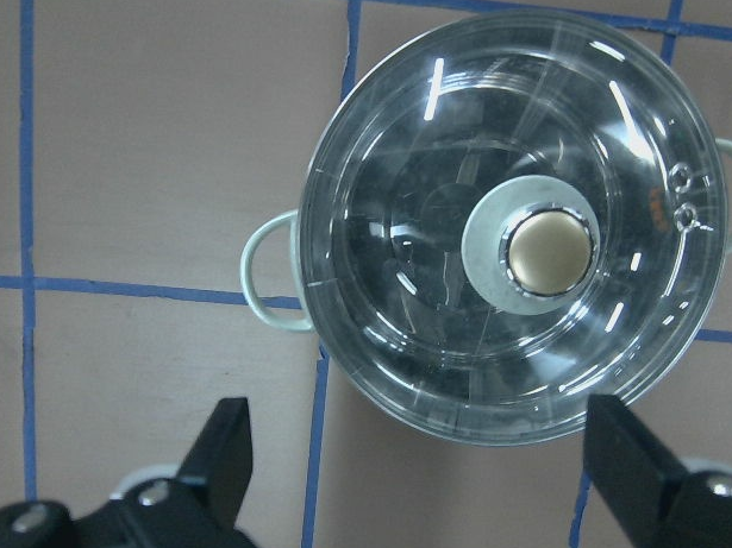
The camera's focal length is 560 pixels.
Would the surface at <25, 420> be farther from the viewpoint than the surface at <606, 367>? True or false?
True.
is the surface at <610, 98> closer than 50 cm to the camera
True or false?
True.
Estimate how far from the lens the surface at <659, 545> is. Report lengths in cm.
7.8 cm.
